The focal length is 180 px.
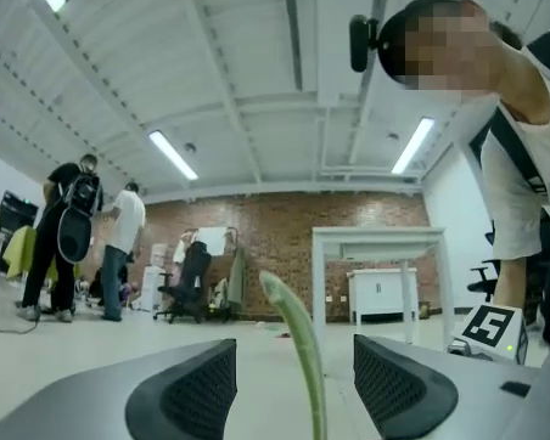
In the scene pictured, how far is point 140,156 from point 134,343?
3674 millimetres

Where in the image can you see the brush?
(318,412)

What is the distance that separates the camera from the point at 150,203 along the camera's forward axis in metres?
4.267

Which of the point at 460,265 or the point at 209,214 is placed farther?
the point at 209,214

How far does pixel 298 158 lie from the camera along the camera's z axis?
3412 mm

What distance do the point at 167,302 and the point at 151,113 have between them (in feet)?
10.474

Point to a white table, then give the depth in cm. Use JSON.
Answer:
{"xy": [375, 236], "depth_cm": 90.6}

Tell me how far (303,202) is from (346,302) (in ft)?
6.568

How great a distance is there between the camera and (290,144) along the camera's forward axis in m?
3.122

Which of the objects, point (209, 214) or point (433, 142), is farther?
point (209, 214)

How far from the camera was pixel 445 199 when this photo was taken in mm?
2459

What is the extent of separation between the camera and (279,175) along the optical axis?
3.906m

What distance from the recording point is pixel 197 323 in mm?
2177

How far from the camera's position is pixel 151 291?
2943 millimetres

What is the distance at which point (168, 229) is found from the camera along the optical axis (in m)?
3.825

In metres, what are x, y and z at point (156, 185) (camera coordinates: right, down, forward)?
(-2.994, -0.933, 4.302)

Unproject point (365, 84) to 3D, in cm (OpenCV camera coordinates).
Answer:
(107.7, -175.4, 190.9)

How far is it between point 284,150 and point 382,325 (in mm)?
3246

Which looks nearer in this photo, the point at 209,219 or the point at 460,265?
the point at 460,265
